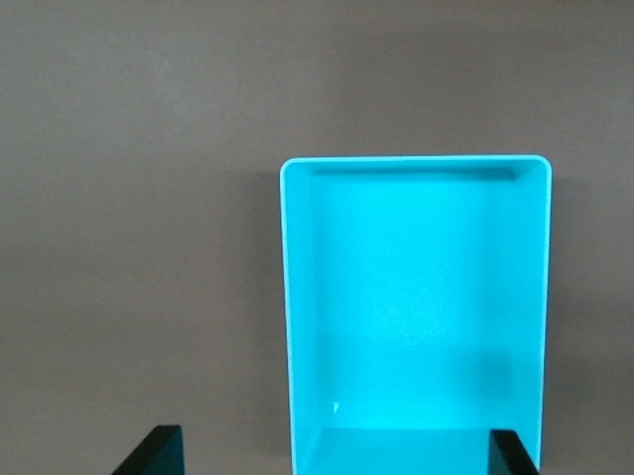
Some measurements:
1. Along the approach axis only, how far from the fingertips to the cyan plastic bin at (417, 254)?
409 millimeters
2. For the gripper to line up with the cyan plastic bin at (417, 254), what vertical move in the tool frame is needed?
up by 8 millimeters
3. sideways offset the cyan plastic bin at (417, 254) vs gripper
right by 62 millimeters
